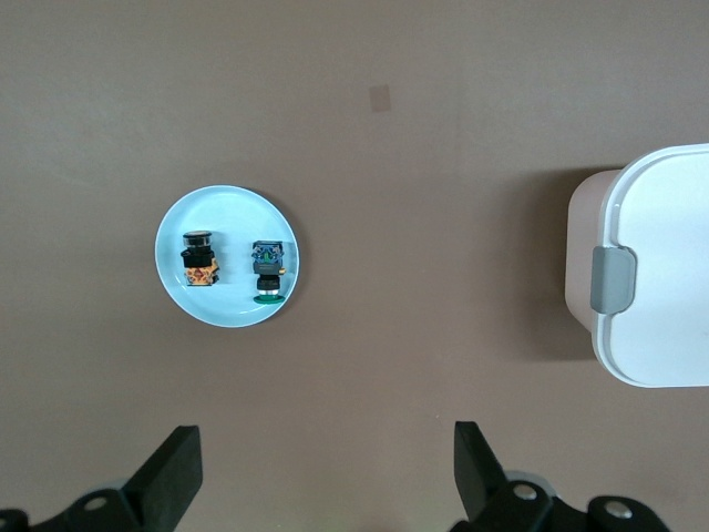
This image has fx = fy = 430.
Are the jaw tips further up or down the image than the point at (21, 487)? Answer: The jaw tips are further up in the image.
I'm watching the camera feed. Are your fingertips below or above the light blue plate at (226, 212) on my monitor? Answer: In the shot, the fingertips are below the light blue plate at (226, 212).
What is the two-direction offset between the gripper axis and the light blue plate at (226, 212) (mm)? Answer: It's 159 mm to the left and 103 mm up.
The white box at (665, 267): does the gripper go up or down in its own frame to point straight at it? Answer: For pointing at the white box at (665, 267), the required vertical shift in the end effector's frame is up.
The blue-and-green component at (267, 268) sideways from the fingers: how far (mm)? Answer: Around 103 mm to the left.
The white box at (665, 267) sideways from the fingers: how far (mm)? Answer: Around 293 mm to the right.
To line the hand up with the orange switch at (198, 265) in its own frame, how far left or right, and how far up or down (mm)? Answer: The alignment correction needed for the orange switch at (198, 265) in the end effector's frame is 190 mm to the left and 36 mm up.
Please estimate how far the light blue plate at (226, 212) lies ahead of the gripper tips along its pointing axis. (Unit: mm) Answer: Approx. 397 mm.
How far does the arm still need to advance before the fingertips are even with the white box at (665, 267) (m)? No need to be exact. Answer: 0.23 m.
